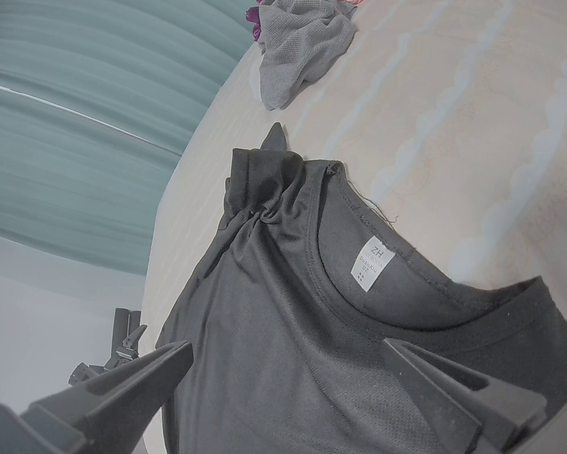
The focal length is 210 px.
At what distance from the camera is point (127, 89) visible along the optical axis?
1.000 m

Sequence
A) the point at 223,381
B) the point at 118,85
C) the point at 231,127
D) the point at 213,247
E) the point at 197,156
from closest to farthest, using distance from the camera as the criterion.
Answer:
1. the point at 223,381
2. the point at 213,247
3. the point at 231,127
4. the point at 197,156
5. the point at 118,85

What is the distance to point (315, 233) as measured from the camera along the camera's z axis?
17.1cm

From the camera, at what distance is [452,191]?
0.102 metres

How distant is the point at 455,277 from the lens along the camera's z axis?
8.9 centimetres

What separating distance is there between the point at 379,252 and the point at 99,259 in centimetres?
269.7

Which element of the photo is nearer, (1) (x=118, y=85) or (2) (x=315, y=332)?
(2) (x=315, y=332)

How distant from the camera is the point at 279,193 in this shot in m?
0.195

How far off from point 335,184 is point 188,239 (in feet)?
1.272

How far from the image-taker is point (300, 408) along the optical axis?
0.401ft

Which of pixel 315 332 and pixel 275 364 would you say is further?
pixel 275 364

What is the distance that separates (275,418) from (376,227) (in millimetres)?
176

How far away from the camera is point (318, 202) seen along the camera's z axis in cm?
17.1

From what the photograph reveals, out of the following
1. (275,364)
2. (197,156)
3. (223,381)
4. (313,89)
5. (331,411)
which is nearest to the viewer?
(331,411)

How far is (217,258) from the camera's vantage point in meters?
0.286

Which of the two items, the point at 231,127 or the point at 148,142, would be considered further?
the point at 148,142

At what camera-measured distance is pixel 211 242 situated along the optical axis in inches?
11.96

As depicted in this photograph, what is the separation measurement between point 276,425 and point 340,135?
0.877 ft

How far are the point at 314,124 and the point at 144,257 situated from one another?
2.404 meters

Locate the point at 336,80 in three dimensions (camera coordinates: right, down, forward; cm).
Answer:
(6.3, -17.6, 21.7)

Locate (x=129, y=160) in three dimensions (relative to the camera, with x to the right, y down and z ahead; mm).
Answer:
(-1159, -520, 1309)

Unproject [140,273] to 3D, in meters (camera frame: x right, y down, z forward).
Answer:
(-1.724, 0.542, 2.146)

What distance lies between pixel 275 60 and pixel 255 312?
33.1 centimetres
